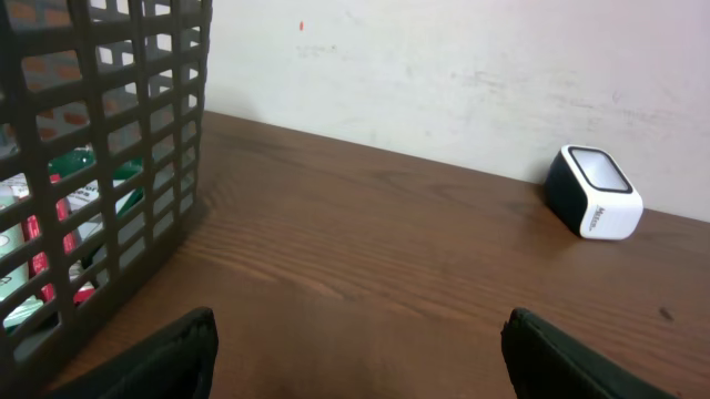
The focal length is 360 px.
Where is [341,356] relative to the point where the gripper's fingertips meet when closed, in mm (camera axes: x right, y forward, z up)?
(-11, 179, -86)

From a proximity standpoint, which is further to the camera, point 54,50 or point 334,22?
point 334,22

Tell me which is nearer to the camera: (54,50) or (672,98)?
(54,50)

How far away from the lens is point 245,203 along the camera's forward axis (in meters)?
0.424

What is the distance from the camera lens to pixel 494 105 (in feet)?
1.828

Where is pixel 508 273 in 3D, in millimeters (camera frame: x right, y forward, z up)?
(165, 393, -80)

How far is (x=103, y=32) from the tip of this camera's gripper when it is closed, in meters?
0.183

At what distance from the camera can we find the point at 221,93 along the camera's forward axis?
61.6cm

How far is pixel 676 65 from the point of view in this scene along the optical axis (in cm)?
49.5

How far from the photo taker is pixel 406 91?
566 millimetres

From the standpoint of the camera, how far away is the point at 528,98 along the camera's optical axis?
1.785ft

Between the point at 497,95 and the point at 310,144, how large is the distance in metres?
0.302

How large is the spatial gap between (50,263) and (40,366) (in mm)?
73

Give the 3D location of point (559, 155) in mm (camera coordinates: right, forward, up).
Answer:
(291, 515, 63)

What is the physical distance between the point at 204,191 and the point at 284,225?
11.4 cm

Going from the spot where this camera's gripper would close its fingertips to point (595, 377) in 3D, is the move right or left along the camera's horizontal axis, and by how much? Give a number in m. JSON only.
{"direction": "right", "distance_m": 0.041}

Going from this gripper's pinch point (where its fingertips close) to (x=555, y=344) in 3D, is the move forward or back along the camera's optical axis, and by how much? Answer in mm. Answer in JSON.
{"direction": "back", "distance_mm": 24}

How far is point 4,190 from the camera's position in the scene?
0.962 ft

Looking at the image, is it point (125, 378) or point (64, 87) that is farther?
point (64, 87)

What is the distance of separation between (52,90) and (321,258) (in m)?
0.254

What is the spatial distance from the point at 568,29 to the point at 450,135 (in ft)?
0.703

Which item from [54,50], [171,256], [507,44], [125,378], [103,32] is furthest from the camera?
[507,44]

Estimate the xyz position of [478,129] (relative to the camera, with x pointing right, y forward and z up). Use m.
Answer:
(0.195, 0.578, 0.113)

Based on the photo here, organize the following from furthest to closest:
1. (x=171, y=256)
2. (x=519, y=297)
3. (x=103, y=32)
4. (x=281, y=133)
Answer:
(x=281, y=133), (x=519, y=297), (x=171, y=256), (x=103, y=32)

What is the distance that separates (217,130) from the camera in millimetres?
581

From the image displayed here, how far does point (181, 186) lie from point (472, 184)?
41.6 cm

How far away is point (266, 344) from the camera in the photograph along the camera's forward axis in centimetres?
27.3
